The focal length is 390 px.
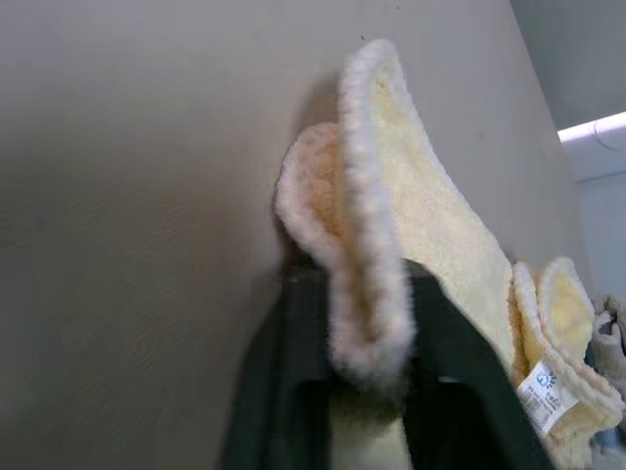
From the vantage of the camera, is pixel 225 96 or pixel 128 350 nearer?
pixel 128 350

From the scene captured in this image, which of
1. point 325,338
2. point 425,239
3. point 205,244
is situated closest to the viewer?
point 325,338

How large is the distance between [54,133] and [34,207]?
0.045 feet

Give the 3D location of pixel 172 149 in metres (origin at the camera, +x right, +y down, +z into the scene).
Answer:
(-0.031, -0.019, 0.083)

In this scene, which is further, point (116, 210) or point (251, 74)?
point (251, 74)

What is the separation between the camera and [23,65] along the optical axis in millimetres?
65

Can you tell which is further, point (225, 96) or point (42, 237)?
point (225, 96)

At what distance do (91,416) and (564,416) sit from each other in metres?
0.21

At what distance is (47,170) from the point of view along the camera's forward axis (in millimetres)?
66

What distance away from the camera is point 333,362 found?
0.198 ft

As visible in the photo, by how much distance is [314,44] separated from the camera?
0.13 meters

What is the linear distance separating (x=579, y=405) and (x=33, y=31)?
23.9 centimetres

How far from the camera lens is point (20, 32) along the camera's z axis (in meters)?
0.07

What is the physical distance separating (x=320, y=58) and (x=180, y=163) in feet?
0.23

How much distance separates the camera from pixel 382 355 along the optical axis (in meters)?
0.06

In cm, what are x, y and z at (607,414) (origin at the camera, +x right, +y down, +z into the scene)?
(13.7, 8.3, 17.8)

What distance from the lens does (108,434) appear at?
65 millimetres

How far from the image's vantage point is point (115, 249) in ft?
0.23

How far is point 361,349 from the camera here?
0.06 meters

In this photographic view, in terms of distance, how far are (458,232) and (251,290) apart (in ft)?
0.31

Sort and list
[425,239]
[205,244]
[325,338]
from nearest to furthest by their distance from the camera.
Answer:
[325,338]
[205,244]
[425,239]

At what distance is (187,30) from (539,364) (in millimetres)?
196

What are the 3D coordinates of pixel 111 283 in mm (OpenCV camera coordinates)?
(-37, 8, 70)
